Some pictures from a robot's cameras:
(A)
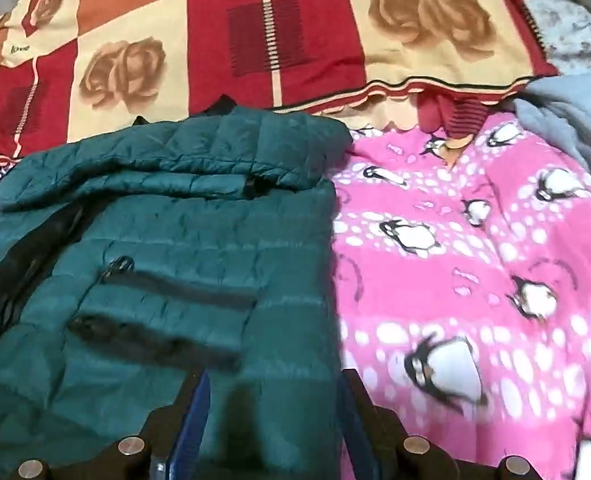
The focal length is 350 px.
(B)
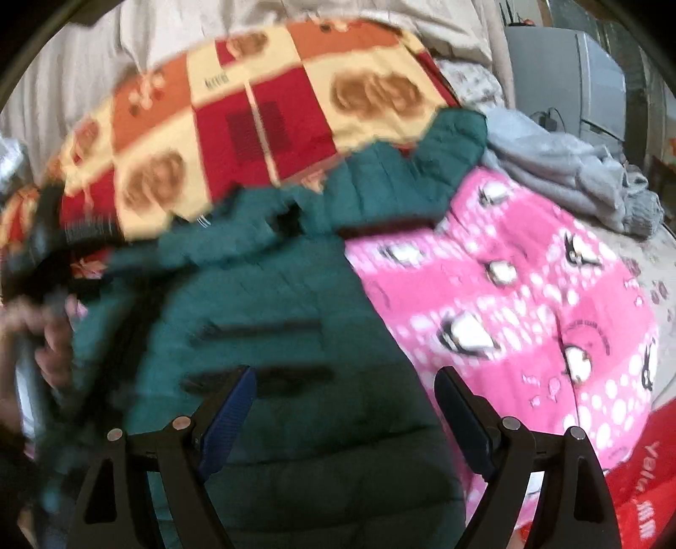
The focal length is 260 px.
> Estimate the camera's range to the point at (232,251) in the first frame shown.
Approx. 228 millimetres.
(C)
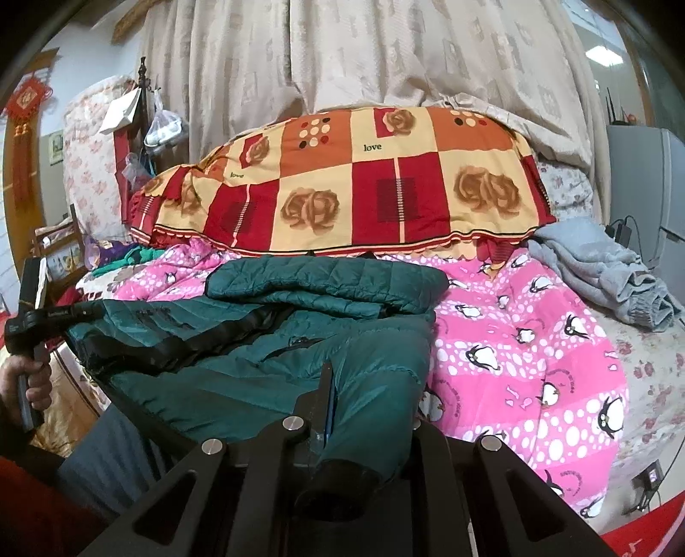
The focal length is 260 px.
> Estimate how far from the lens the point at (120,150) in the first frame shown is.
Approx. 313 millimetres.
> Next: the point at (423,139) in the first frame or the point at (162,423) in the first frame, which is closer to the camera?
The point at (162,423) in the first frame.
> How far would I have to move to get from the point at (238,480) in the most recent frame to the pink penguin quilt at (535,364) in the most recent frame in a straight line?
Approx. 387 millimetres.
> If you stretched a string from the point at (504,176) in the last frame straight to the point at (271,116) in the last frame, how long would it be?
Approx. 1062 millimetres.
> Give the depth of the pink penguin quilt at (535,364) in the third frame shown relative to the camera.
Approx. 299 millimetres.
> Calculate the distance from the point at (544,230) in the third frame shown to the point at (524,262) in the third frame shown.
Approx. 112 millimetres.
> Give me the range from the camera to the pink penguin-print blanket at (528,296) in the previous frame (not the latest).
Approx. 211 millimetres.
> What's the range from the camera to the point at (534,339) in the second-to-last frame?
Approx. 186 millimetres.
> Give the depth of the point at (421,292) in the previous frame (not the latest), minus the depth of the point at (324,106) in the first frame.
-243 millimetres.
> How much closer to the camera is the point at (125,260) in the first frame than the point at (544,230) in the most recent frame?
256 millimetres.
